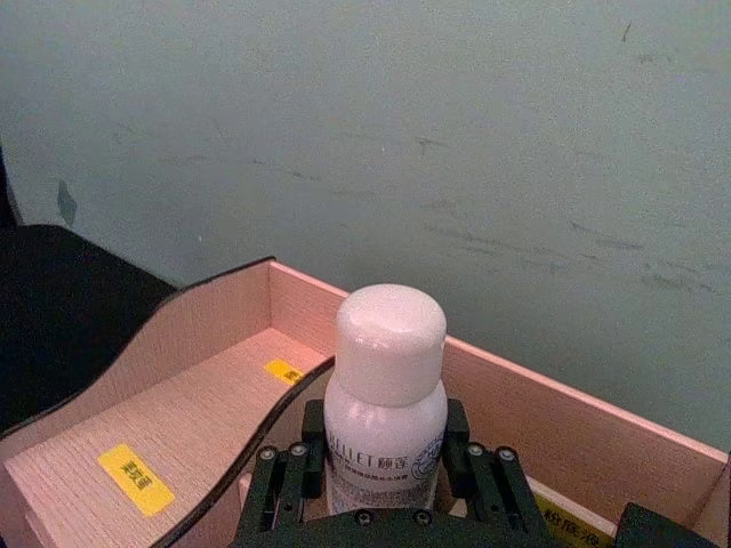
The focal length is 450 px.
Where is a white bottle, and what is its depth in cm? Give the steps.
Position in the image: (384, 394)
Edges: (324, 399), (445, 397)
Span in pixels = √((445 − 324)² + (399 − 397)²) = 121 px
Actual span ≈ 3.9 cm
Distance from the camera = focal length × actual span / span in pixels = 450 × 3.9 / 121 = 14.5 cm
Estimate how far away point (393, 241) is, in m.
0.349
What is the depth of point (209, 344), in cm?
29.9
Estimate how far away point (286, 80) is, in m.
0.358
